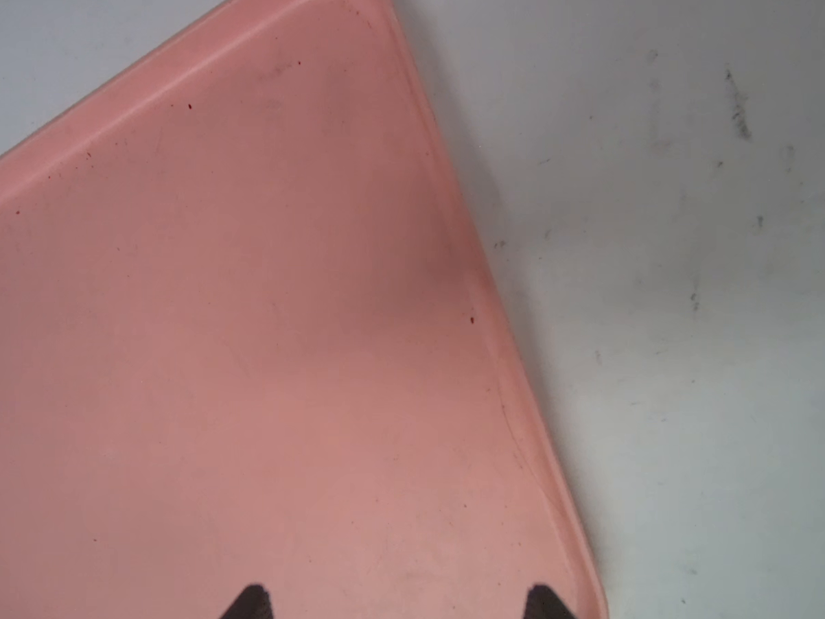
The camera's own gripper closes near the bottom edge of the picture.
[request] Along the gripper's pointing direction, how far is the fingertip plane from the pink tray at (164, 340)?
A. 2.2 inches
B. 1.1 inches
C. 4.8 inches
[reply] C
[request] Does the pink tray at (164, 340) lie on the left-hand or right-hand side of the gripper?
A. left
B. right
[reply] A
